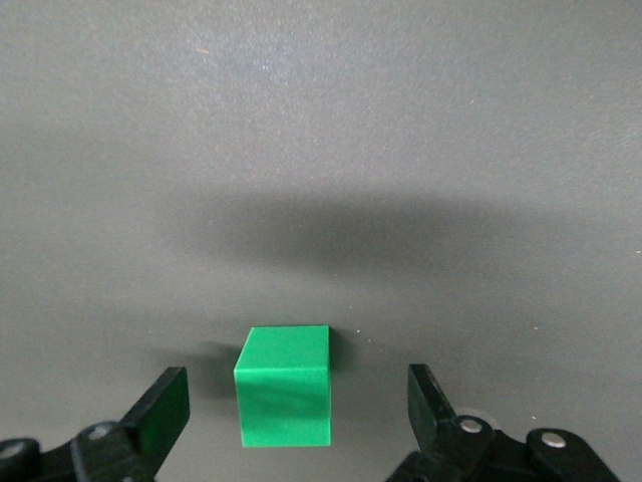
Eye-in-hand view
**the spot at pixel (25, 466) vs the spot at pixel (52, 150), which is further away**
The spot at pixel (52, 150).

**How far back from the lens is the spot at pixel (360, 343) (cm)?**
17.7 cm.

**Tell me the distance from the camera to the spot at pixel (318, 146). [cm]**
15.4 cm.

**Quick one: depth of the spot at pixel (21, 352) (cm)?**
18.0 cm.

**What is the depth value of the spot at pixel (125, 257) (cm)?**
16.8 cm.

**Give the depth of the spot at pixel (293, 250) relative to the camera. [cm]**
16.6 cm.

